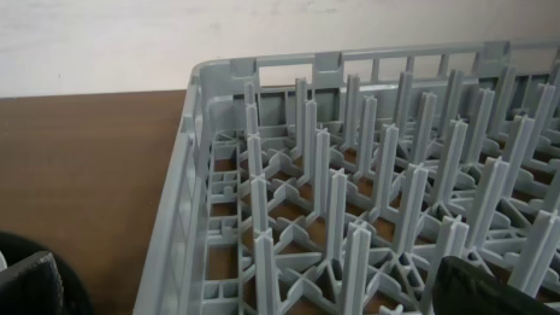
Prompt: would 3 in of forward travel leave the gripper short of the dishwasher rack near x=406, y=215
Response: yes

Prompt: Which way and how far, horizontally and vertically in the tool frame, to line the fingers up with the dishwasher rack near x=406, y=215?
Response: 4.5 in to the right, then 3.9 in down

